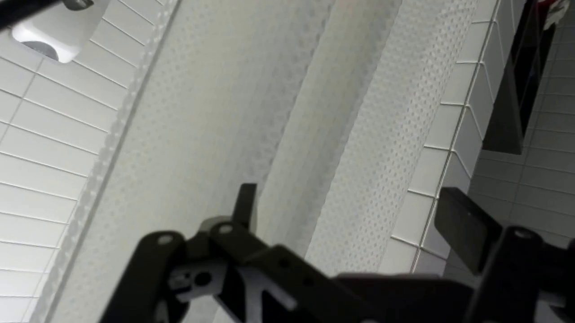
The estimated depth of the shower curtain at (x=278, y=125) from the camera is 6.9 in.
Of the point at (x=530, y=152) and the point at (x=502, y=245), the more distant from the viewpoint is the point at (x=530, y=152).
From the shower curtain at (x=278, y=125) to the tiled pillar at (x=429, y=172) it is 15.8 in.
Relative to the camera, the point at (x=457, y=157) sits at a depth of 20.3 in.
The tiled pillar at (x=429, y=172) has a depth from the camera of 20.0 in.
